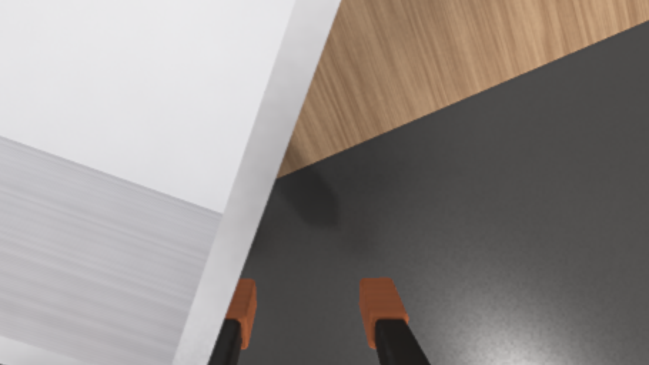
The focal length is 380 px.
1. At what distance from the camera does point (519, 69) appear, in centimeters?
9.7
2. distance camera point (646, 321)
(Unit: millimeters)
117
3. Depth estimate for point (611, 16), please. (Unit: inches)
3.7
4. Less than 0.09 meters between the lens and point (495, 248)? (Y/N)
N
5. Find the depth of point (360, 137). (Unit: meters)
0.099
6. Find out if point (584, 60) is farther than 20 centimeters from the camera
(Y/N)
N
